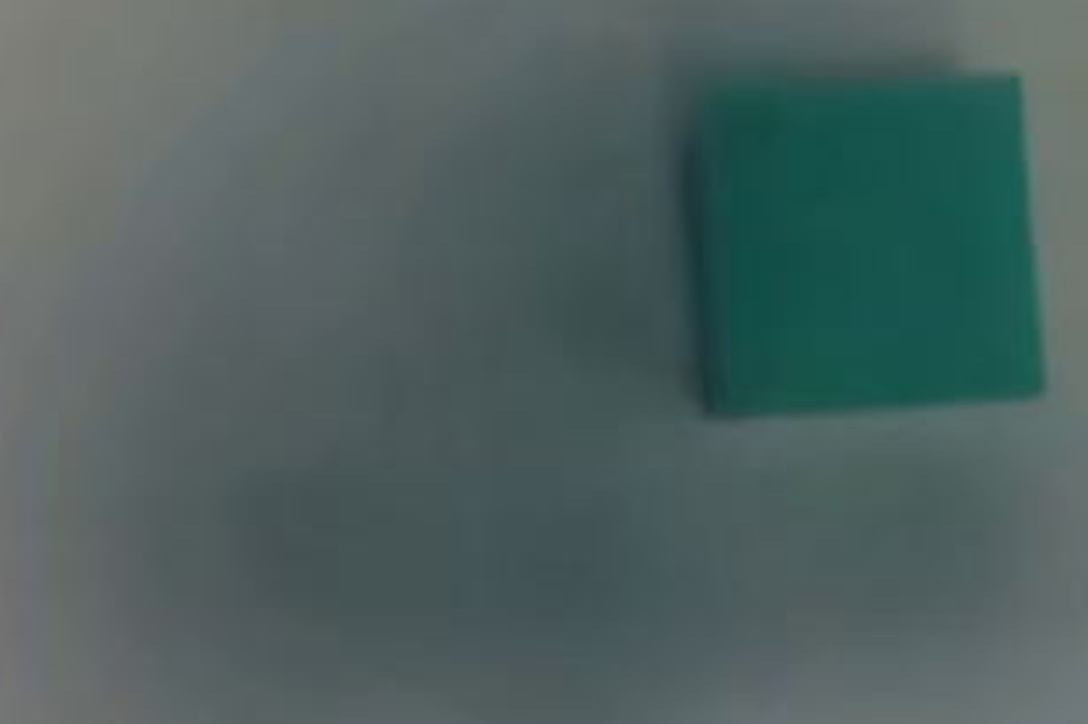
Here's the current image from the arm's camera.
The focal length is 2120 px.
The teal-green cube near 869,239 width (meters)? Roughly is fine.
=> 0.04
